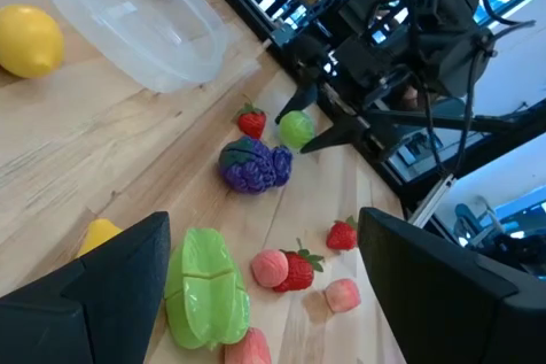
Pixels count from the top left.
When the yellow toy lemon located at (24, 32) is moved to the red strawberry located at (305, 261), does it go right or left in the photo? Right.
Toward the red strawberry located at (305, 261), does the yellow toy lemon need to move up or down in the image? Down.
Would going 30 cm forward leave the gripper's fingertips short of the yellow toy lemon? No.
